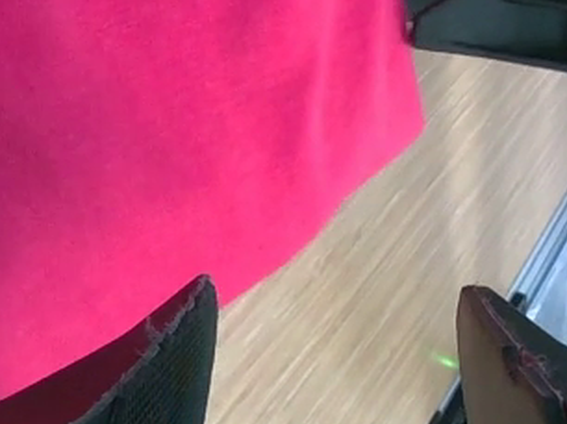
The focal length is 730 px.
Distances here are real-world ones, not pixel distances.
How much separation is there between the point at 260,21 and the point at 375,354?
0.270m

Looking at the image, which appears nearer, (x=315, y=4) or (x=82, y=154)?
(x=82, y=154)

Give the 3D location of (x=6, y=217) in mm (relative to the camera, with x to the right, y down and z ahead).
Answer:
(-65, 1, 178)

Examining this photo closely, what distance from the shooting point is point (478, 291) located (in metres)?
0.131

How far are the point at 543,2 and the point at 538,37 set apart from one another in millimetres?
14

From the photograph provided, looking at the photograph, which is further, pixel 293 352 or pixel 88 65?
pixel 293 352

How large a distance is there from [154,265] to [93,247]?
0.023 meters

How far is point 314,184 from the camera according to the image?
24.8cm

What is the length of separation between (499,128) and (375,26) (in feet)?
0.915

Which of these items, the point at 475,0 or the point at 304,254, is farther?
the point at 304,254

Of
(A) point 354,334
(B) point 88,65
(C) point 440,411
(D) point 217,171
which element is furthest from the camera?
(C) point 440,411

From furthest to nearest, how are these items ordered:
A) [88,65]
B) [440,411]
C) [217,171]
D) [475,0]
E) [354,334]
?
1. [440,411]
2. [354,334]
3. [475,0]
4. [217,171]
5. [88,65]

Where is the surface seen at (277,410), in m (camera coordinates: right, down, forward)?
(-0.003, 0.096, 0.356)

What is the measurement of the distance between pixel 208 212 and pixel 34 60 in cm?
7.2

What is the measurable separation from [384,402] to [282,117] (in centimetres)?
29.1

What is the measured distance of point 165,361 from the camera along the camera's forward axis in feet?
0.345

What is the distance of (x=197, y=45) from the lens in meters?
0.205

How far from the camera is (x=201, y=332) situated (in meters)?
0.132

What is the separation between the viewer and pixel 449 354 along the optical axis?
0.551m

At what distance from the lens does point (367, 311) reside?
16.07 inches

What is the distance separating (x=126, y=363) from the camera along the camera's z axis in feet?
0.322

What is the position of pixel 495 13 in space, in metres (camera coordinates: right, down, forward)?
(0.079, -0.074, 0.264)

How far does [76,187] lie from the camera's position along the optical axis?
19.0cm
